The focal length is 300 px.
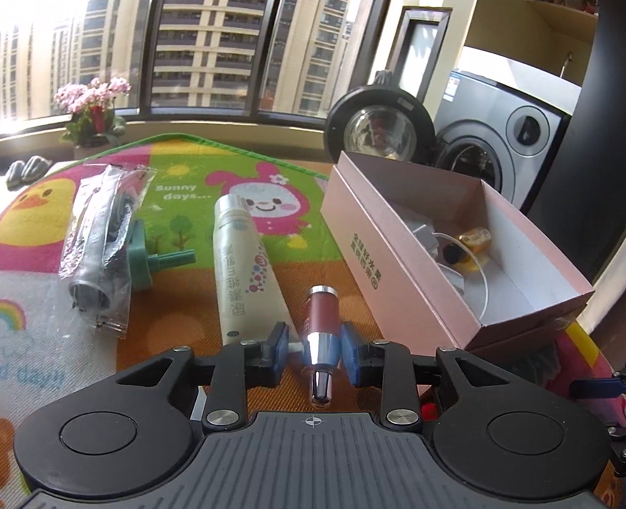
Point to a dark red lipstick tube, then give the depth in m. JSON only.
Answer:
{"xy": [320, 328], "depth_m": 0.135}

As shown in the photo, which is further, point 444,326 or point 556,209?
point 556,209

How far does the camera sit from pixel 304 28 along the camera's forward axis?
150.5 cm

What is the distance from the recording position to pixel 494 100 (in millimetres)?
910

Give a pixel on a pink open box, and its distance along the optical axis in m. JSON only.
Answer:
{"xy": [413, 246], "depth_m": 0.166}

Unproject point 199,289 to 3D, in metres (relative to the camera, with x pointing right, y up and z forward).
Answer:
(-0.075, -0.023, 0.190)

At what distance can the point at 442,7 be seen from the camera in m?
1.083

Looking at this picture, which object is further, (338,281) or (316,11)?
(316,11)

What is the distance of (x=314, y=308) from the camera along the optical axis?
0.147 m

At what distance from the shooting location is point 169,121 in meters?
1.523

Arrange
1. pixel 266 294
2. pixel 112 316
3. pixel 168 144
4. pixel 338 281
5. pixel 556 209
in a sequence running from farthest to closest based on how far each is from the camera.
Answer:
pixel 556 209
pixel 168 144
pixel 338 281
pixel 266 294
pixel 112 316

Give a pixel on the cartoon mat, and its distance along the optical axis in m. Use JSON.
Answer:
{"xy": [238, 177], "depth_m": 0.318}

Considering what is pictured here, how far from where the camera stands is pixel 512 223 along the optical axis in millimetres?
286

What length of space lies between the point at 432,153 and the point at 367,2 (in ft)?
4.070

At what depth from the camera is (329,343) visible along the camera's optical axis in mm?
129

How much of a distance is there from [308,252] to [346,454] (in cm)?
20.4

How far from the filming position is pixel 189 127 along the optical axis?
62.79 inches

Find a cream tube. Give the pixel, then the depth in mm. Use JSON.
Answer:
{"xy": [242, 267], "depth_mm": 188}

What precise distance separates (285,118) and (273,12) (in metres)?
0.713

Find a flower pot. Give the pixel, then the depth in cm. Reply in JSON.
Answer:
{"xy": [93, 108], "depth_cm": 108.1}

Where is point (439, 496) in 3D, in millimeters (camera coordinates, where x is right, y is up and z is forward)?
(22, -41, 36)

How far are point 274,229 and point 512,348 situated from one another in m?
0.208
